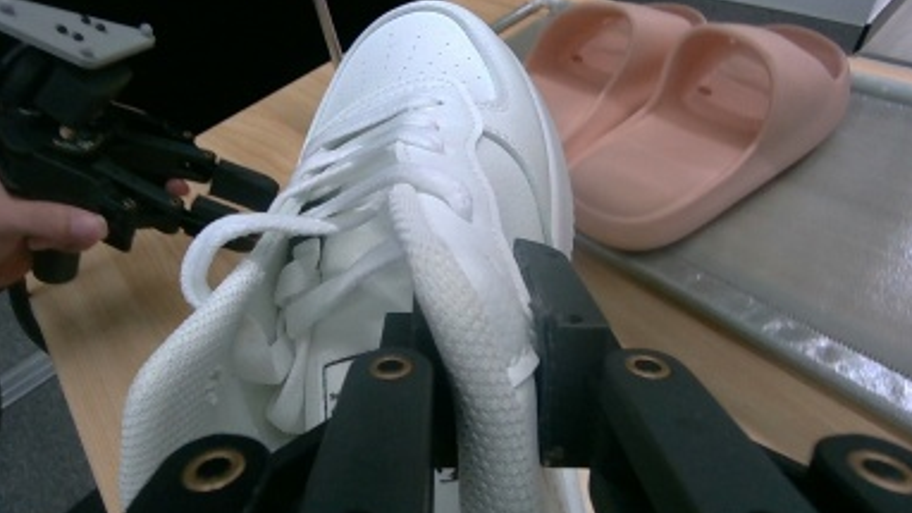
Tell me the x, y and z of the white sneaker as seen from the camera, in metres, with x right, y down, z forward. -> [-0.003, -0.014, 0.098]
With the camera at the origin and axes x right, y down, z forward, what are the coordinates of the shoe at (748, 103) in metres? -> [0.222, -0.108, 0.374]
